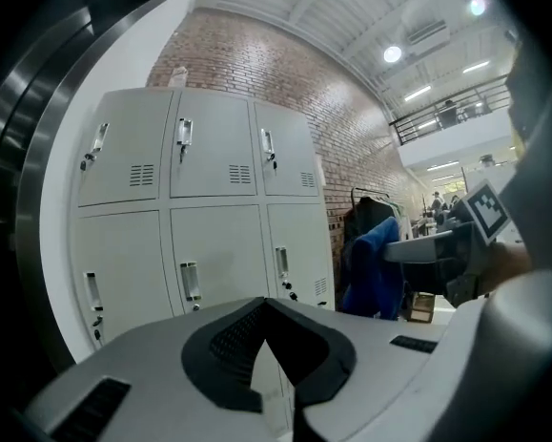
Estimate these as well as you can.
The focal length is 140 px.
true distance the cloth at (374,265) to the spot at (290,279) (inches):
14.4
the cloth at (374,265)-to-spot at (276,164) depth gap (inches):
12.3
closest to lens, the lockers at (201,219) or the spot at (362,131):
lockers at (201,219)
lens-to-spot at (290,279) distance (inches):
19.1
